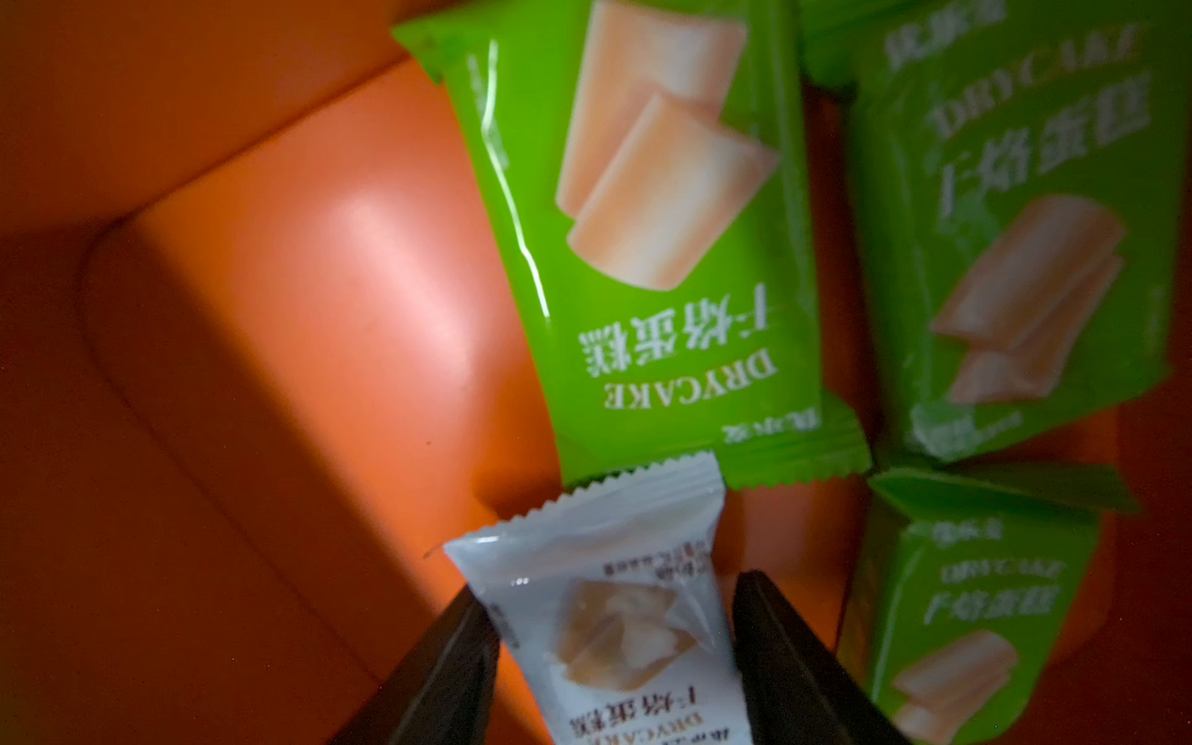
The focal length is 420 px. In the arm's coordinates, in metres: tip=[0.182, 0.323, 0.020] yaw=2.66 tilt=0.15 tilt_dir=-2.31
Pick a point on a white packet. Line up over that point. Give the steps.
White packet: pixel (590, 578)
Spot straight below the gripper: (600, 607)
Offset right in the image ≈ -0.003 m
Offset up in the image ≈ 0.018 m
Image right, in the arm's axes = (cos(yaw), sin(yaw)) = (cos(2.66), sin(2.66)) = (-0.886, 0.463)
Image up, in the arm's axes = (-sin(yaw), cos(yaw)) = (-0.463, -0.886)
Move = offset right × image right + offset up × image up = -0.003 × (-0.886, 0.463) + 0.018 × (-0.463, -0.886) = (-0.006, -0.017) m
Target = tip + move = (0.182, 0.323) + (-0.006, -0.017) = (0.176, 0.306) m
Length of the move = √((-0.006)² + (-0.017)²) = 0.018 m
Already lined up (within 0.02 m)? 0.018 < 0.02, so yes
